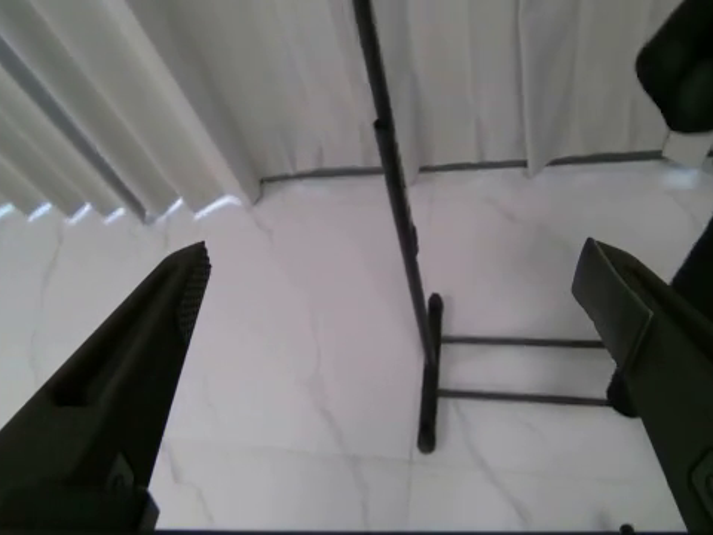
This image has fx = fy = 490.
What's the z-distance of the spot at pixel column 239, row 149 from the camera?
1.555 m
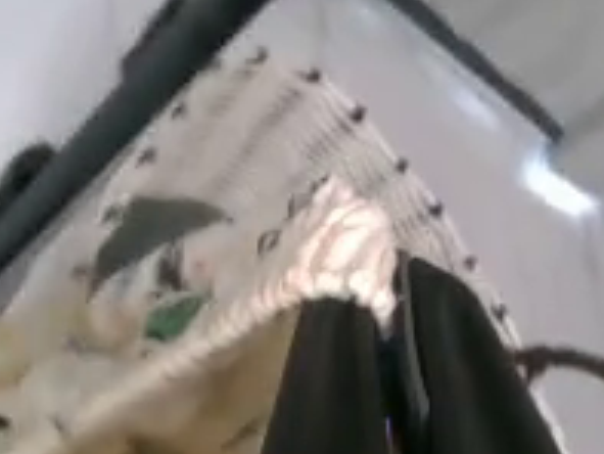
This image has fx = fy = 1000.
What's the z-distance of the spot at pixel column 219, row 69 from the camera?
0.564 m
